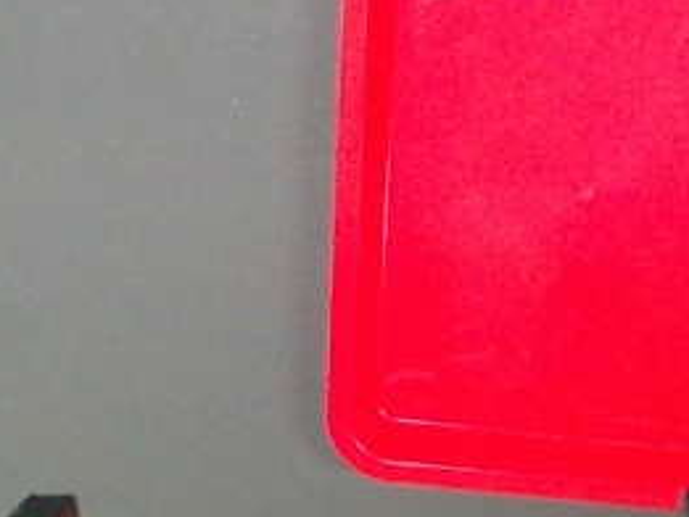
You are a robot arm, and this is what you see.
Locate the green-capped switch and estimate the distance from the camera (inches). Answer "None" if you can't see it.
None
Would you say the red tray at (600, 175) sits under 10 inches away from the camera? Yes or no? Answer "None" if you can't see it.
no
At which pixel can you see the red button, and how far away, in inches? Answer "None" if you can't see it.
None
